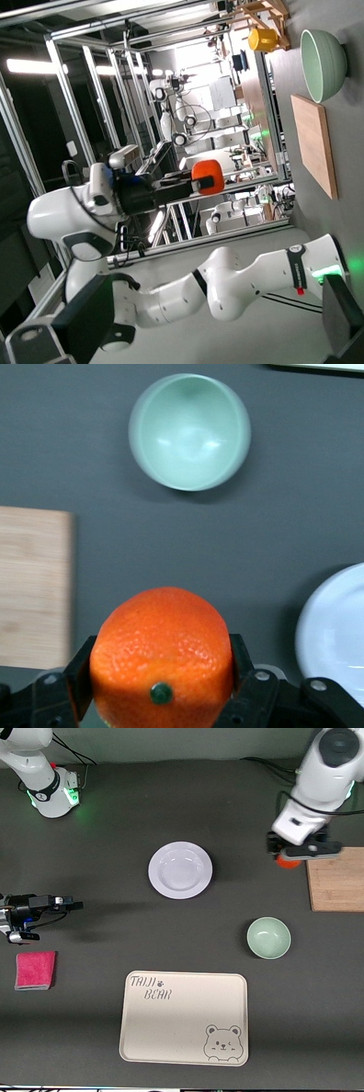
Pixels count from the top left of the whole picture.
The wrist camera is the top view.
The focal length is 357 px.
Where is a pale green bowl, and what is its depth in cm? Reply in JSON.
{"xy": [323, 64], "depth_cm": 58.5}
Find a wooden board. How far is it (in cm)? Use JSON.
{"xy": [314, 158], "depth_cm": 99.9}
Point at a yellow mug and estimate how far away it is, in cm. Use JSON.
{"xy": [261, 39], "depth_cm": 105.8}
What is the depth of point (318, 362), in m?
0.931
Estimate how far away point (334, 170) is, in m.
0.866
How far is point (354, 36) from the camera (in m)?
0.559
